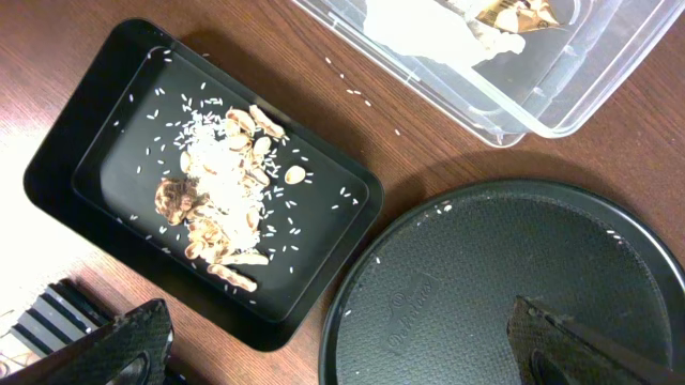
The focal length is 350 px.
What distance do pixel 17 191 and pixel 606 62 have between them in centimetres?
52.2

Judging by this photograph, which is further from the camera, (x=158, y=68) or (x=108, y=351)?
(x=158, y=68)

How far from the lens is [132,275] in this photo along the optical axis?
13.42 inches

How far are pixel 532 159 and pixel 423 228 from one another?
0.411ft

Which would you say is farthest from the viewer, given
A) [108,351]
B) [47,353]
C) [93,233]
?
[47,353]

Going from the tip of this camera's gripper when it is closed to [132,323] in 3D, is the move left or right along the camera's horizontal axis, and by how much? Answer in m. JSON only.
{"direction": "left", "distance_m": 0.047}

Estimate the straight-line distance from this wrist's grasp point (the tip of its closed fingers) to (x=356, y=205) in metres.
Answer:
0.24

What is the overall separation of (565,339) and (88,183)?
396 millimetres

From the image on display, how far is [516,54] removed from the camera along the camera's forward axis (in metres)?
0.32

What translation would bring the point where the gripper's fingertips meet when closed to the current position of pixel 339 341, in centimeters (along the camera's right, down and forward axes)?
(-0.3, 11.3, 24.9)

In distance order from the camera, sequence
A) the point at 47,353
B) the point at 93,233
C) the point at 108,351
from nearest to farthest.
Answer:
the point at 108,351, the point at 93,233, the point at 47,353

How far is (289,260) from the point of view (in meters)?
0.34

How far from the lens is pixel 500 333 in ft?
1.12

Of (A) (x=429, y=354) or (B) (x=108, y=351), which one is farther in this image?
(A) (x=429, y=354)

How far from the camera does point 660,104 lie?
332mm

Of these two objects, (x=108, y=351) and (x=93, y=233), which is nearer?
(x=108, y=351)

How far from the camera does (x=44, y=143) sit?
0.962 ft

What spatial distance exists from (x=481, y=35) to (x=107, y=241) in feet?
1.25

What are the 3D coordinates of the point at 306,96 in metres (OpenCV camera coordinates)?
(-0.035, -0.092, 0.330)

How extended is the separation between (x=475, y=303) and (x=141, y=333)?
322 mm

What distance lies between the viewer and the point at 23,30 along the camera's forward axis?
0.33 m

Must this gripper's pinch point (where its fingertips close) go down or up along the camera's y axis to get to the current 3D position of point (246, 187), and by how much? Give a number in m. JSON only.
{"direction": "up", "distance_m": 0.039}

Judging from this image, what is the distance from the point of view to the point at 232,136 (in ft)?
1.08

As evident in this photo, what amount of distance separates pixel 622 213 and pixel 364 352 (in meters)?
0.28

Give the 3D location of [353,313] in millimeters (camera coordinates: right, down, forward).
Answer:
(10, 118, 342)

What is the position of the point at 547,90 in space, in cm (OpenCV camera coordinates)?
(19.1, -9.7, 32.3)

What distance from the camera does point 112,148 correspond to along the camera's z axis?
0.33m
